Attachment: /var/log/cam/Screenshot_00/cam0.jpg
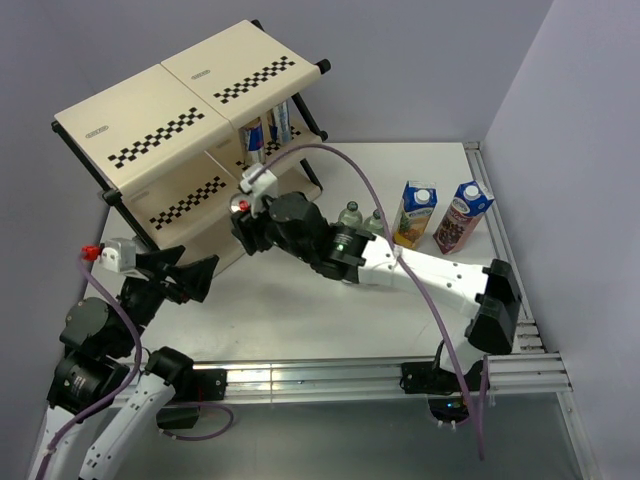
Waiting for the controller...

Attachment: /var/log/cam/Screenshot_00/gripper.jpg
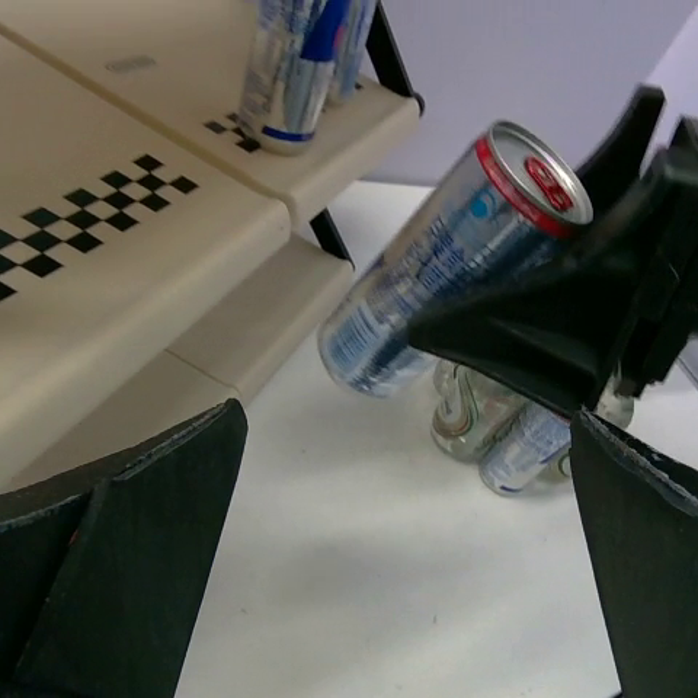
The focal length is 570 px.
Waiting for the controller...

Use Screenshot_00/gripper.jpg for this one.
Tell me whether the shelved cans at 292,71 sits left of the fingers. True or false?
true
